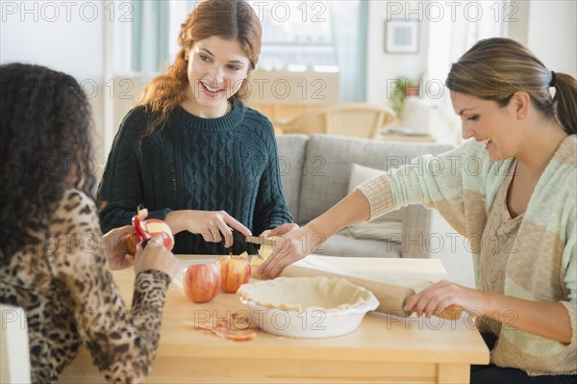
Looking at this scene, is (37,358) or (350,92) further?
(350,92)

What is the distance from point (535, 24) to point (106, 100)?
118 inches

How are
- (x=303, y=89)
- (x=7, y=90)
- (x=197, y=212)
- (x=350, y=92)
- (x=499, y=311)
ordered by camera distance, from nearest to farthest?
1. (x=7, y=90)
2. (x=499, y=311)
3. (x=197, y=212)
4. (x=303, y=89)
5. (x=350, y=92)

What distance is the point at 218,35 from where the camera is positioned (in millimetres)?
2141

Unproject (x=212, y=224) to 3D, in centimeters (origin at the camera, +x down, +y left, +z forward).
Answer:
(8, 19, 198)

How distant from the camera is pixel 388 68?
8812 mm

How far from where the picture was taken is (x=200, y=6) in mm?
2195

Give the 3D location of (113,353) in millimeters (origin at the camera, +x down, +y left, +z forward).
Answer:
(263, 284, 1301)

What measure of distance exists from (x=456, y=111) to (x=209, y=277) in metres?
0.66

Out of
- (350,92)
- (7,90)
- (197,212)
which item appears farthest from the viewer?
(350,92)

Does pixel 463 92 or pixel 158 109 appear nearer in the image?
pixel 463 92

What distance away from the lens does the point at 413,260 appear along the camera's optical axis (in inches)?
80.4

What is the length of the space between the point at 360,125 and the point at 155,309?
4.44 meters

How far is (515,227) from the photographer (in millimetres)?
1790

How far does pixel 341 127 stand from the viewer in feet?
18.4

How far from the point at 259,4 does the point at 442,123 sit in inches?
101

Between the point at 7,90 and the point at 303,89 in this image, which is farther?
the point at 303,89

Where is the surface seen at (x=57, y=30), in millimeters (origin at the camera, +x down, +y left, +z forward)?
(-860, 1231, 4254)

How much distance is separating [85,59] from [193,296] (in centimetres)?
372

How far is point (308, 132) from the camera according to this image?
18.2ft

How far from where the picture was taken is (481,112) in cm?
173

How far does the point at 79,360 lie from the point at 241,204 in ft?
2.88

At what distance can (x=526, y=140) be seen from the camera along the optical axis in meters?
1.75
